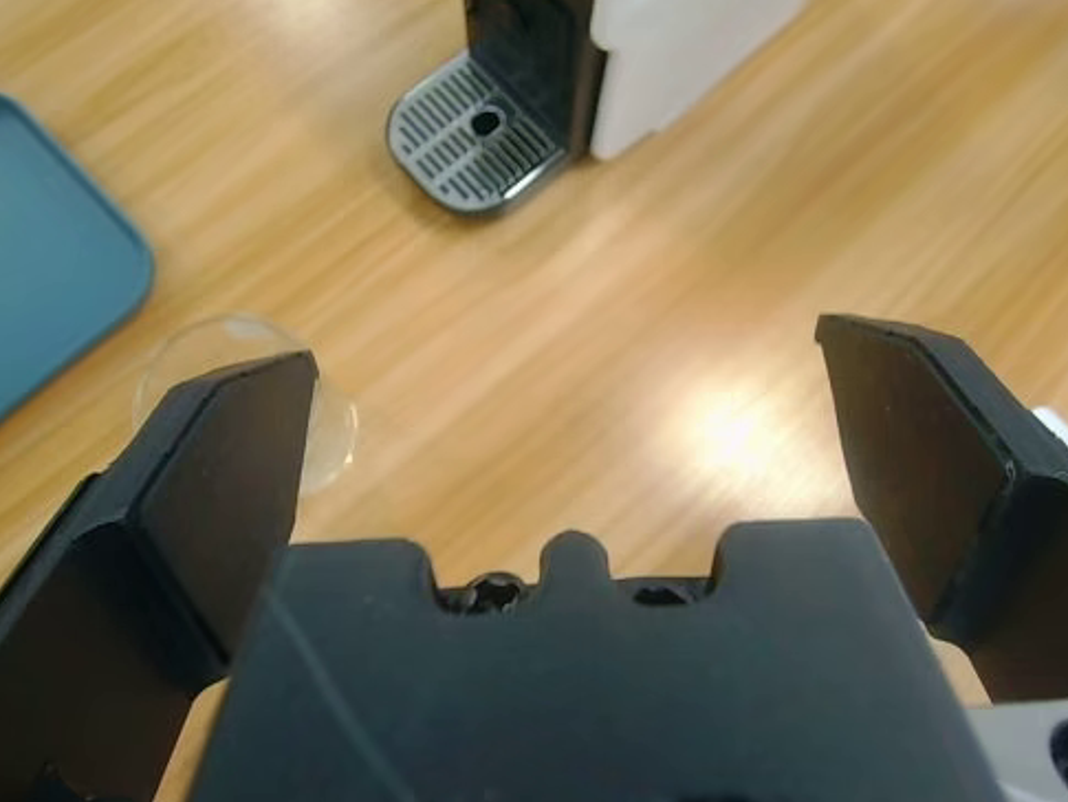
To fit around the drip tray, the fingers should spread 0.081 meters.
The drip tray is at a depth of 0.352 meters.
